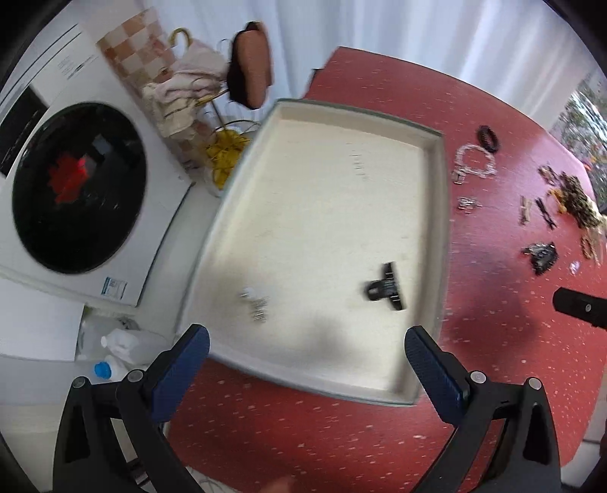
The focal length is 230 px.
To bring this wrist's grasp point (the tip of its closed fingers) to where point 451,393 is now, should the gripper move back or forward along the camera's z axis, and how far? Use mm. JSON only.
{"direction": "back", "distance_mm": 70}

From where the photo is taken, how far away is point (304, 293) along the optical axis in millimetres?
205

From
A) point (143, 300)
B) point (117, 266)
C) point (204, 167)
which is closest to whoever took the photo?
point (117, 266)

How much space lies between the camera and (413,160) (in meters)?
0.24

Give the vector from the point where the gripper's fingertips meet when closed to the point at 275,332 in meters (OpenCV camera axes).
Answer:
(-0.026, 0.029, 0.067)

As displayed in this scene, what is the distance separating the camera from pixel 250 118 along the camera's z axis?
84.0cm

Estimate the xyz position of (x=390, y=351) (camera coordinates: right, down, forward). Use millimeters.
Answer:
(75, 81, 186)

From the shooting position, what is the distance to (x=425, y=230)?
21.4 cm

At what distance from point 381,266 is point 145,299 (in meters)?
0.94

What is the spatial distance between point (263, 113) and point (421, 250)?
84.3 centimetres

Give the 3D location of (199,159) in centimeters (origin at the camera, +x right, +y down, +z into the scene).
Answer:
(-47.4, -44.3, 89.9)

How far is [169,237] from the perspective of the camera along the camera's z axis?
850 millimetres

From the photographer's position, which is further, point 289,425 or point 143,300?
point 143,300

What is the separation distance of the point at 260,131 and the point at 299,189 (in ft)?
0.28

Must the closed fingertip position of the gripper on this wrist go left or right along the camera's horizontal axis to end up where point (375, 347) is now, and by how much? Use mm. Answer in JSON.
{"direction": "right", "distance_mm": 61}

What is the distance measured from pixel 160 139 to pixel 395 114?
74.3cm

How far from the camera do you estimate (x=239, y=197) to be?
0.760ft

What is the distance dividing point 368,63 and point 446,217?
0.37 meters

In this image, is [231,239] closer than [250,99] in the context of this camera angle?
Yes

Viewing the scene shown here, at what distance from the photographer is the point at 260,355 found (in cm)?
19.2

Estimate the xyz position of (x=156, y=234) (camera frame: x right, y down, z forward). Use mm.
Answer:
(-582, -97, 778)

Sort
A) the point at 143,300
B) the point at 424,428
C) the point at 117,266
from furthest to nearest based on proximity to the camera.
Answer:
the point at 143,300, the point at 117,266, the point at 424,428

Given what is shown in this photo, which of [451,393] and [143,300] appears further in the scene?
[143,300]

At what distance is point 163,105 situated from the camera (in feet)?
1.32

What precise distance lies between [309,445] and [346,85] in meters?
0.48

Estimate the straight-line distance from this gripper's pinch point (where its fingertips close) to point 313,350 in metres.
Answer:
0.07

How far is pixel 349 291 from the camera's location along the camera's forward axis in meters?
0.20
